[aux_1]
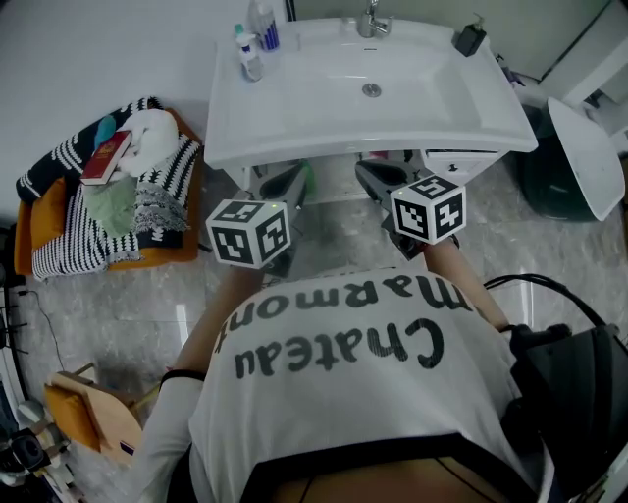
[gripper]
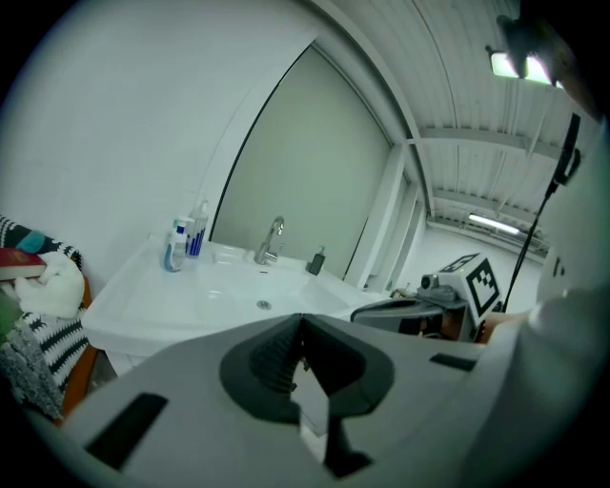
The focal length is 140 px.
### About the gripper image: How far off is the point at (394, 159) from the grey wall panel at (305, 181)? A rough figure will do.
Approximately 1433 mm.

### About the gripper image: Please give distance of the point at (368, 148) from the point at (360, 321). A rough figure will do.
Approximately 1736 mm.

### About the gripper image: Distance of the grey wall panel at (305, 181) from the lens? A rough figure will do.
Approximately 1008 mm.

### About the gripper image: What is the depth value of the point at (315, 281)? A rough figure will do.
Approximately 796 mm.

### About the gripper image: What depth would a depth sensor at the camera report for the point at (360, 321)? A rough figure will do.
Approximately 145 mm.

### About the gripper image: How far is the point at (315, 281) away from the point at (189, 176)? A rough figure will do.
Approximately 797 mm.

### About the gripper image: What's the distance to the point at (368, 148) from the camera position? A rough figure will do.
Approximately 1311 mm.

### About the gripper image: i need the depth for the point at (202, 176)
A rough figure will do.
Approximately 492 mm.

